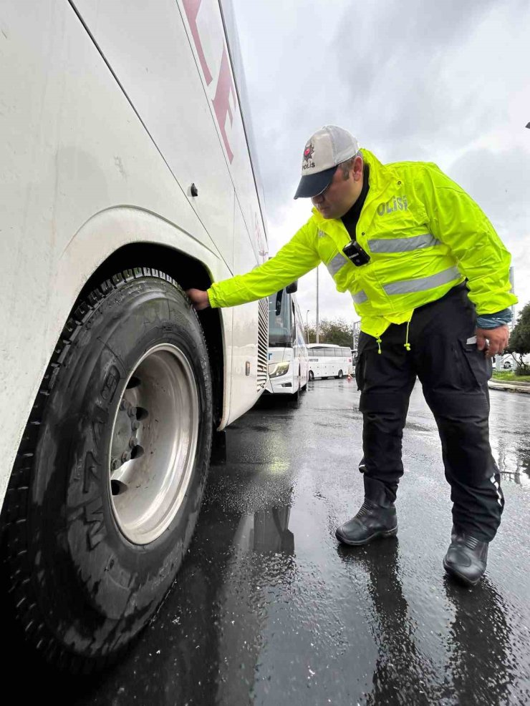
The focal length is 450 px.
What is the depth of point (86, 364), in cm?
88.0
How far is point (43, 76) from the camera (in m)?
0.747
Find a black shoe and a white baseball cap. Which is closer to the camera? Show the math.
Black shoe: pixel (368, 524), depth ~ 157.8 cm
White baseball cap: pixel (324, 159), depth ~ 142.0 cm
Depths: 142.0 < 157.8
Closer to the camera: white baseball cap
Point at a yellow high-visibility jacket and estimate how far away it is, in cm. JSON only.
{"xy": [397, 248], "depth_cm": 143.4}
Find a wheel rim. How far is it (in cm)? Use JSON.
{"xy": [153, 443], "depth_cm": 132.4}
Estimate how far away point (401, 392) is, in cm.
157.2
